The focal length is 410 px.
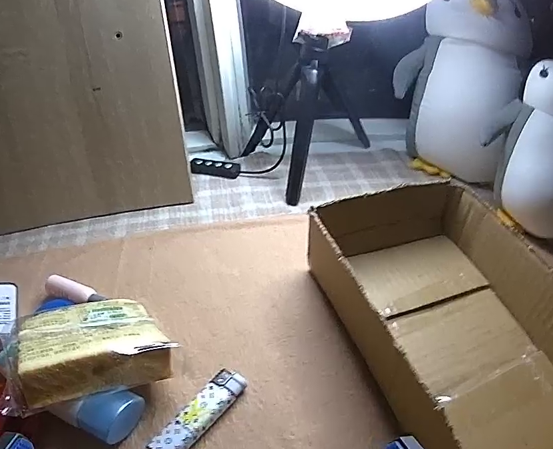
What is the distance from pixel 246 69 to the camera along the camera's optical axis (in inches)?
20.37

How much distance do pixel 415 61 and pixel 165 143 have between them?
13.57 inches

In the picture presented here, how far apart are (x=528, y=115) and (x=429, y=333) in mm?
269

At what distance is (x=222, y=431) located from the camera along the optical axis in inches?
9.93

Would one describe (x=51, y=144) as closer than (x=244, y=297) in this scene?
No

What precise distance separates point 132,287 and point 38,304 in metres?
0.099

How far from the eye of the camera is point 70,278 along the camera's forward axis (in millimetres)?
378

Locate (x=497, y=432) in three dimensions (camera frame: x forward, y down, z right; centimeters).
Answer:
(24.0, 13.5, 16.7)

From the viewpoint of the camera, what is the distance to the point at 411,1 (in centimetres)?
34.6

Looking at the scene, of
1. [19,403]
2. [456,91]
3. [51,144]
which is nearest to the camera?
[19,403]

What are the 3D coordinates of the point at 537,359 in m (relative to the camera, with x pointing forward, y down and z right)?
(0.288, 0.097, 0.228)

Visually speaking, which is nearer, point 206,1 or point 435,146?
point 206,1

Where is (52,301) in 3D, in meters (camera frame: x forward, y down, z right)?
(0.333, 0.064, -0.204)

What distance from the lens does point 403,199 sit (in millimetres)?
380

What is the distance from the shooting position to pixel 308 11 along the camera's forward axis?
1.324ft

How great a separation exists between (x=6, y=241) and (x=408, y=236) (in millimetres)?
470

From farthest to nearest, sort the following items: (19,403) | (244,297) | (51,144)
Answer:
(51,144)
(244,297)
(19,403)

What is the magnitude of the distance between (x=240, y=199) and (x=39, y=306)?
25.1 cm

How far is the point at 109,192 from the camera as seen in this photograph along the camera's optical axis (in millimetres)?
455

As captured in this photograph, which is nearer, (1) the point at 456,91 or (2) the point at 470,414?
(2) the point at 470,414

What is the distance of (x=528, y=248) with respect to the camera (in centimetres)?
31.5

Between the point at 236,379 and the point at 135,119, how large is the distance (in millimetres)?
298

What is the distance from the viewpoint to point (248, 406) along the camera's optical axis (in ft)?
0.881
